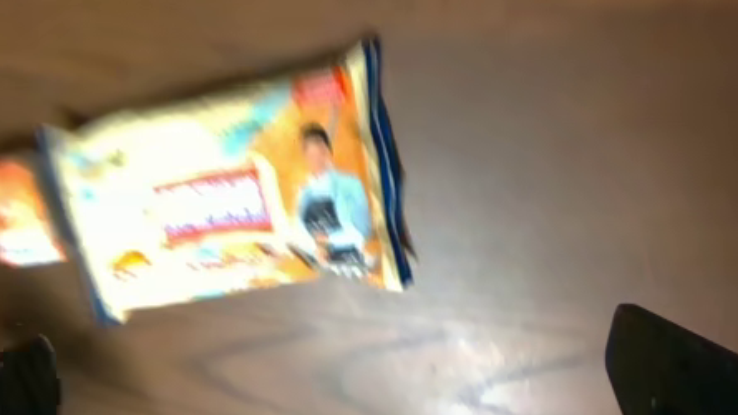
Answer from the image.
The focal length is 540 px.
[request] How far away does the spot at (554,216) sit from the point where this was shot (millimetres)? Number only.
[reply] 310
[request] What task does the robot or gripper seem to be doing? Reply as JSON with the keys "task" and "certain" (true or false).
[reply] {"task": "possibly moving in to pick up a packet from a wooden surface", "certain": false}
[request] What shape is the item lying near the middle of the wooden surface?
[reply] It is roughly rectangular.
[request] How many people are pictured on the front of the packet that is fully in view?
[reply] One person is pictured on it.
